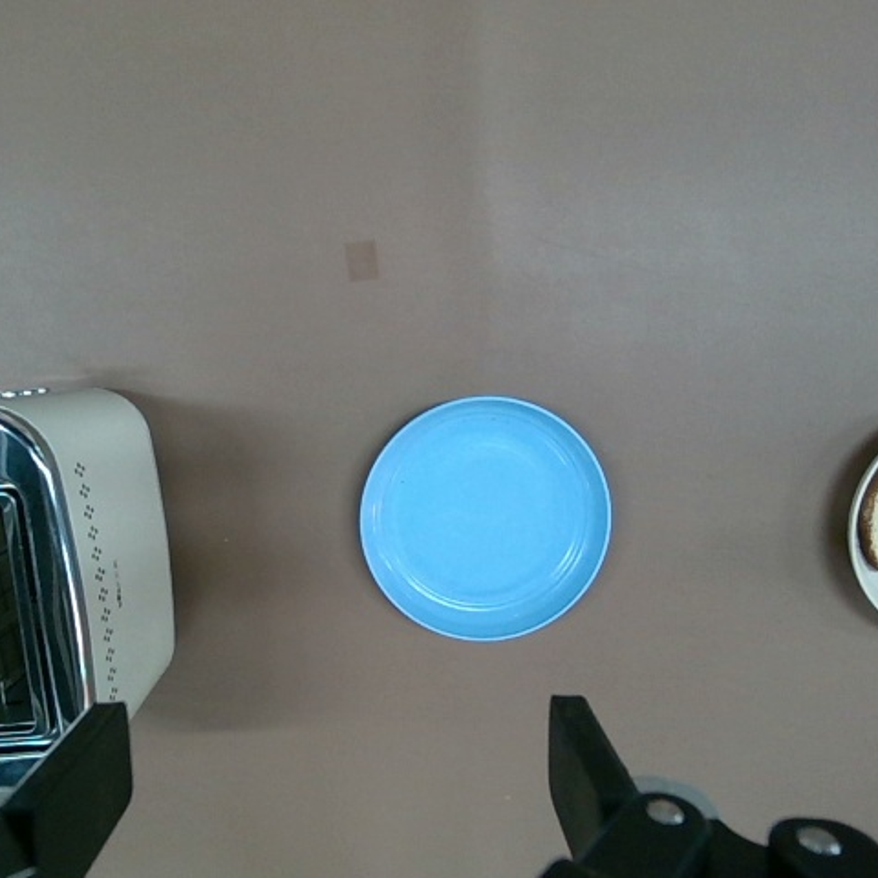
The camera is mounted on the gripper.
Input: Without any mirroring error, which side of the gripper does the toaster show up on in the camera image, right or left?
[A] right [B] left
Output: B
Input: Would nudging the camera leftward bring the toaster closer to the middle of the view?
[A] no [B] yes
Output: B
